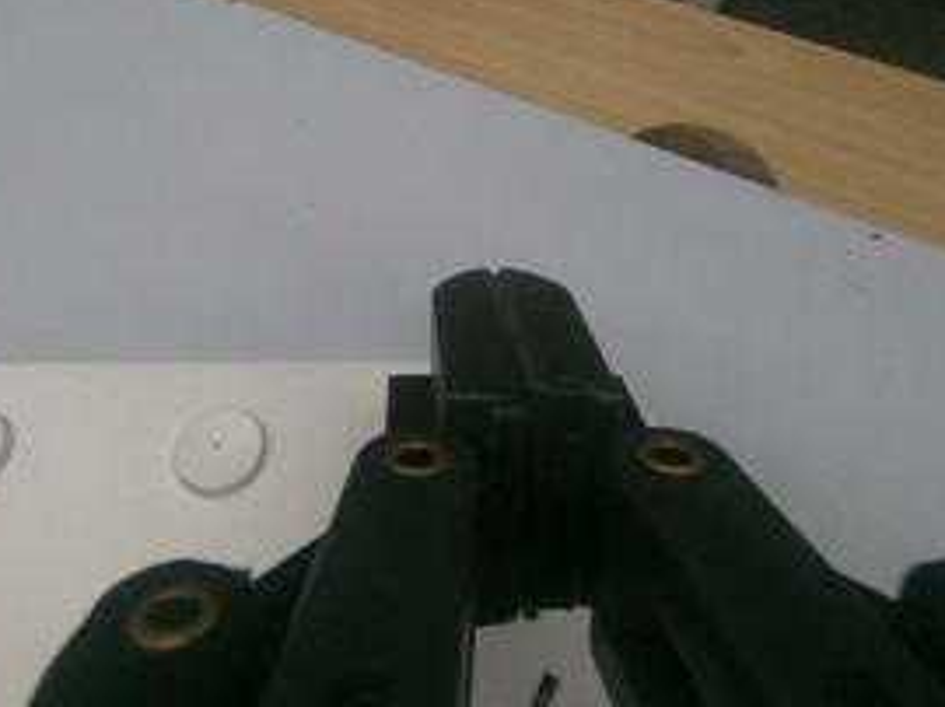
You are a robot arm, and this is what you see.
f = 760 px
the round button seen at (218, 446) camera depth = 124 millimeters.
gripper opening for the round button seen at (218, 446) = 14 millimeters.
